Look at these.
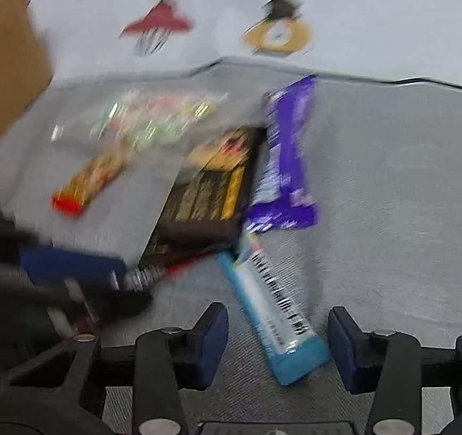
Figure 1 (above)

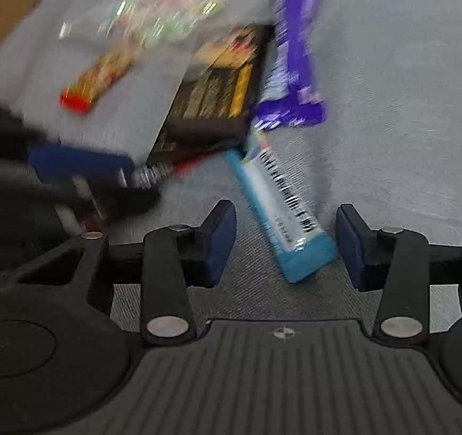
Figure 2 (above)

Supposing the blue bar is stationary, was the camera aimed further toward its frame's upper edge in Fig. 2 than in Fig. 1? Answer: No
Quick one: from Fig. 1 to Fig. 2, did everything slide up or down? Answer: Up
